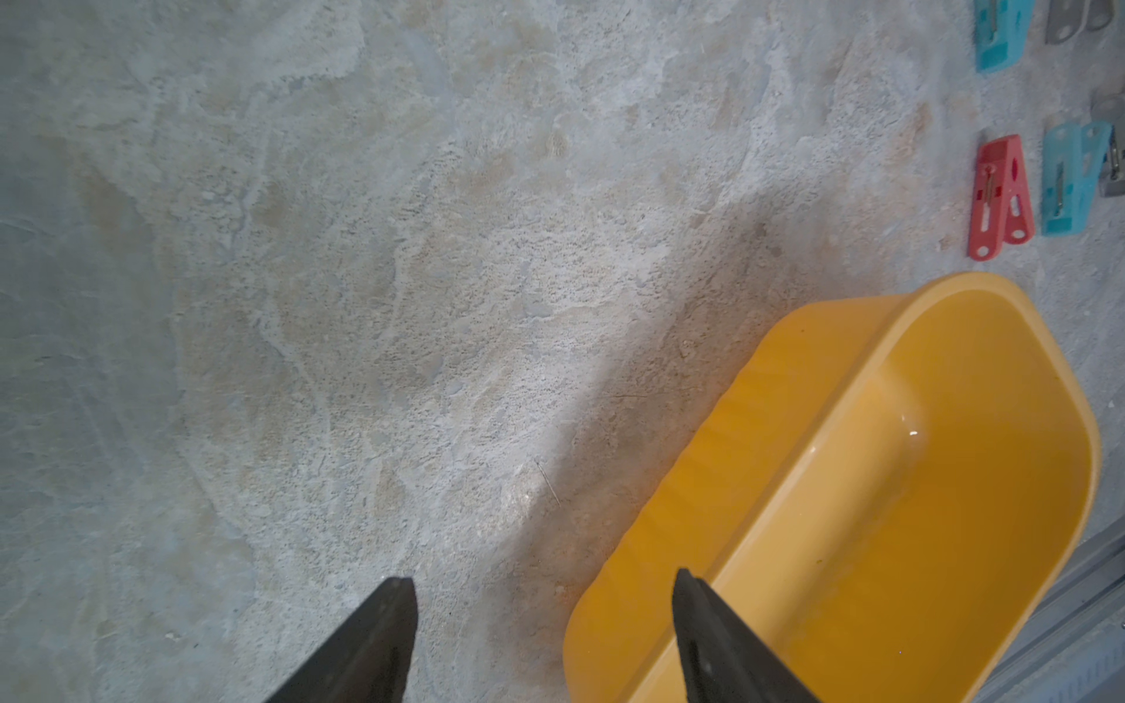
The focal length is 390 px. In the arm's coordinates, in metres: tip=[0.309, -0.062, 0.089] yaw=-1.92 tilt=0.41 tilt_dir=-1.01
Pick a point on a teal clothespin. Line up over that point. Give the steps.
Teal clothespin: at (998, 27)
Spot straight below the gripper: (501, 461)
Gap right in the picture ≈ 0.243 m
Gap up in the picture ≈ 0.186 m
Picture right, in the arm's axes = (cos(yaw), sin(yaw)) = (cos(-1.92), sin(-1.92)) = (-0.342, -0.940)
Picture up, in the arm's axes = (-sin(yaw), cos(yaw)) = (0.940, -0.342)
Move = gap right × picture right + gap up × picture up = 0.243 × (-0.342, -0.940) + 0.186 × (0.940, -0.342) = (0.092, -0.292) m
New position = tip + move = (0.309, -0.062) + (0.092, -0.292) = (0.401, -0.354) m
Distance to move = √(0.092² + (-0.292)²) = 0.306 m
Lined up already (within 0.02 m)? 0.306 ≥ 0.02, so no
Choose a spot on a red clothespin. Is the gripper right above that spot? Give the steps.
Red clothespin: at (1002, 198)
Spot straight below the gripper: (501, 461)
Gap right in the picture ≈ 0.259 m
Gap up in the picture ≈ 0.112 m
Picture right, in the arm's axes = (cos(yaw), sin(yaw)) = (cos(-1.92), sin(-1.92)) = (-0.342, -0.940)
Picture up, in the arm's axes = (-sin(yaw), cos(yaw)) = (0.940, -0.342)
Move = gap right × picture right + gap up × picture up = 0.259 × (-0.342, -0.940) + 0.112 × (0.940, -0.342) = (0.017, -0.282) m
New position = tip + move = (0.309, -0.062) + (0.017, -0.282) = (0.326, -0.344) m
Distance to move = √(0.017² + (-0.282)²) = 0.283 m
Lined up (within 0.02 m)? 0.283 ≥ 0.02, so no
